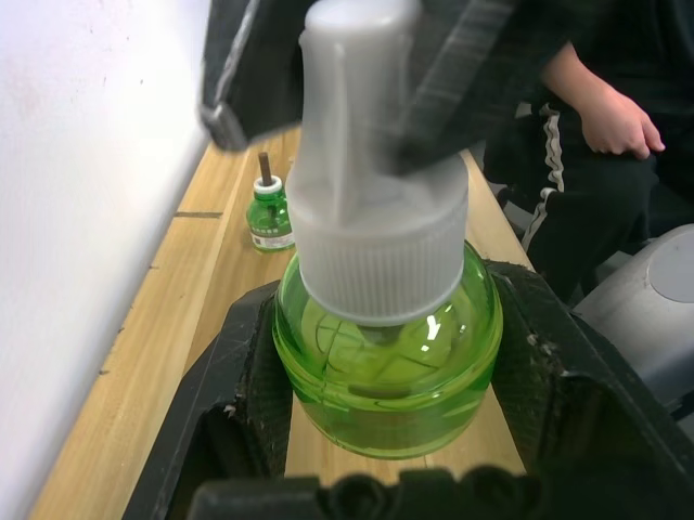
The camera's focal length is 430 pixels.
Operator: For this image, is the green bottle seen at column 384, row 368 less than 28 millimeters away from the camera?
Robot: Nope.
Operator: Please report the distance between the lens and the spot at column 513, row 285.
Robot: 77 millimeters.
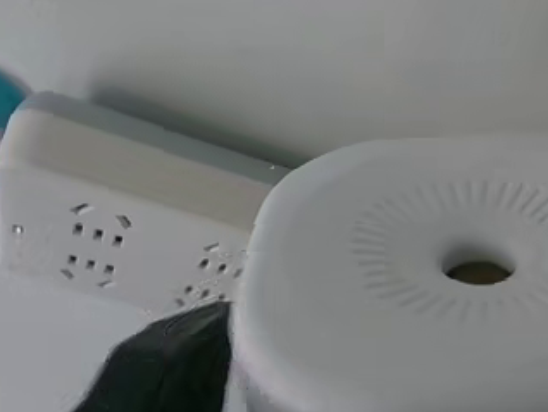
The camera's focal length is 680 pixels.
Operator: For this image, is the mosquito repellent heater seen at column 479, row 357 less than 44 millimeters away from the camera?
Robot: Nope.
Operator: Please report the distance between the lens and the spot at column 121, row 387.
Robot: 75 millimeters.
